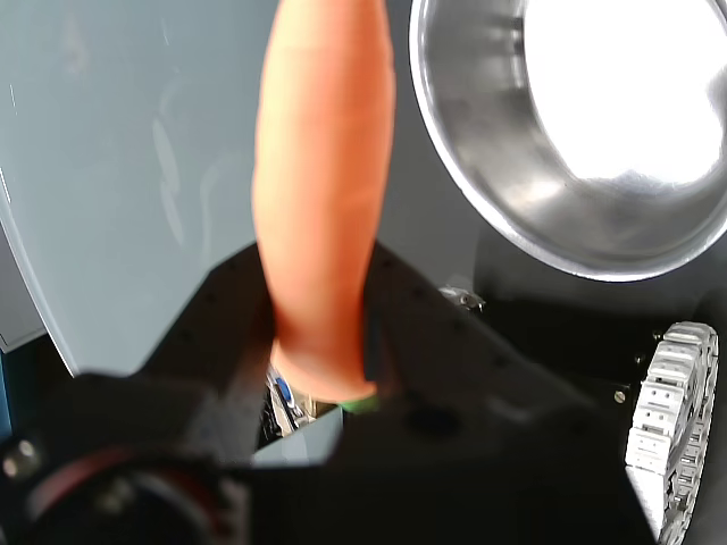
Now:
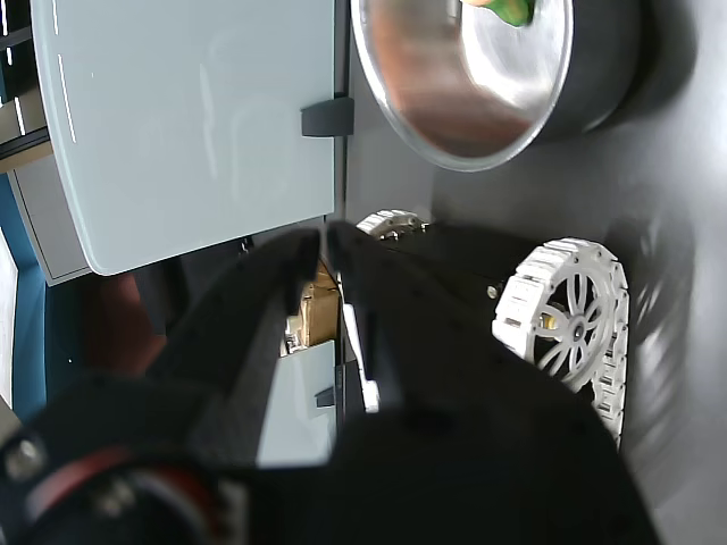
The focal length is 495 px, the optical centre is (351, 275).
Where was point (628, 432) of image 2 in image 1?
[708, 476]
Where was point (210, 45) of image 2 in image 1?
[189, 104]
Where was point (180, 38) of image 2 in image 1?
[152, 97]
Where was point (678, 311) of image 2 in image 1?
out of view
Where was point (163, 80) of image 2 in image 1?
[135, 152]
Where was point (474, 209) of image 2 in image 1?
[536, 281]
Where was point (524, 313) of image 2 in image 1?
[668, 421]
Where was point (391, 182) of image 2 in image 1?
[417, 249]
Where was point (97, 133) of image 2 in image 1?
[62, 227]
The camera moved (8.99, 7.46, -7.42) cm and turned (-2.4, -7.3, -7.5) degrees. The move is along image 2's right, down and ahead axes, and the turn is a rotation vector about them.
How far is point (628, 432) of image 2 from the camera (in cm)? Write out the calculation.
Match in image 1: (708, 476)
Lens distortion: too large to triangulate
Depth ≈ 33.0 cm
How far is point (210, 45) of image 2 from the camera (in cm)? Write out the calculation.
Match in image 1: (189, 104)
Lens distortion: too large to triangulate
Depth ≈ 50.3 cm
